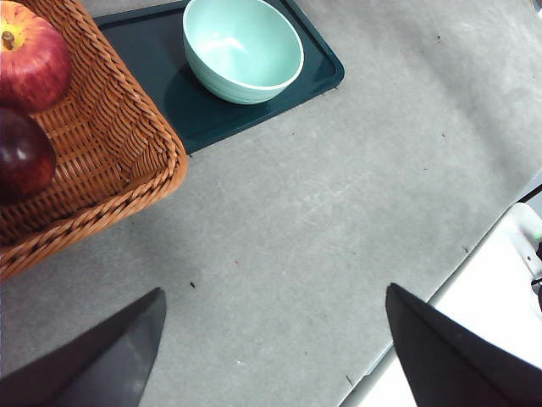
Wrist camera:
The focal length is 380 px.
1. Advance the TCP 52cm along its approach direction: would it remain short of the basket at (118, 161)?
No
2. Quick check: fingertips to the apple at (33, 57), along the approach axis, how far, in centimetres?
The apple at (33, 57) is 17.8cm ahead.
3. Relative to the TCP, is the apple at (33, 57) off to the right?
No
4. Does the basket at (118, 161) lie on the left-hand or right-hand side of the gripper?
My answer: left.
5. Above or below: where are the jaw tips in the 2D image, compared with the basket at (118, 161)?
The jaw tips appear below the basket at (118, 161) in the 2D image.
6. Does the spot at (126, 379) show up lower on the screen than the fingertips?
Yes.
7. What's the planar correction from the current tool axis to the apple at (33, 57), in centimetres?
Move the gripper 16.8cm left and 7.3cm up.
